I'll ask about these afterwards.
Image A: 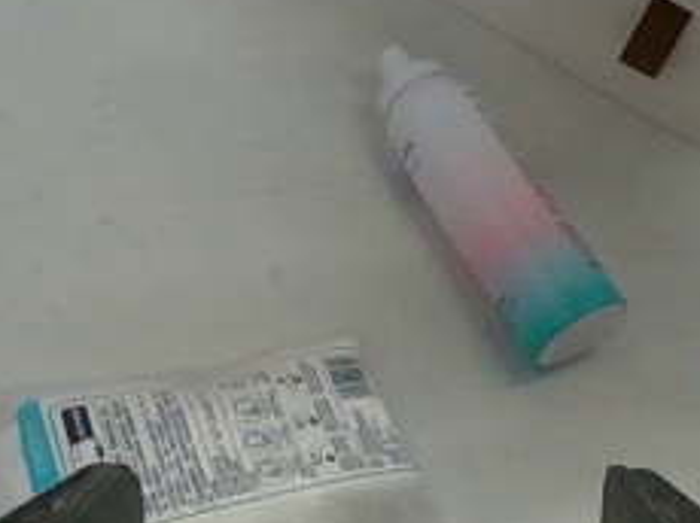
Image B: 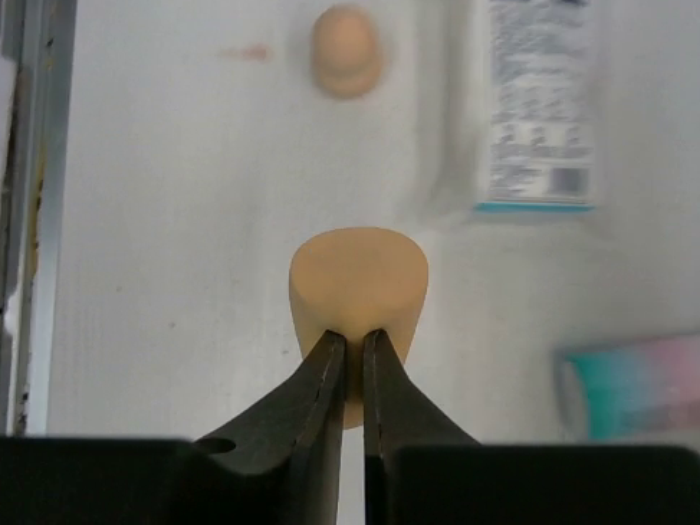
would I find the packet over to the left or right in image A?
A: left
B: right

A

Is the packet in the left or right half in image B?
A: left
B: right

B

